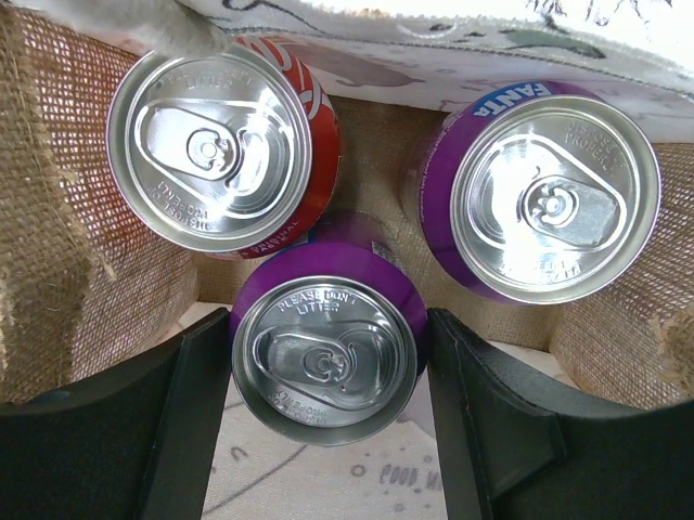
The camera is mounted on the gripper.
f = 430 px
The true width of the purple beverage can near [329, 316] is 6 centimetres.
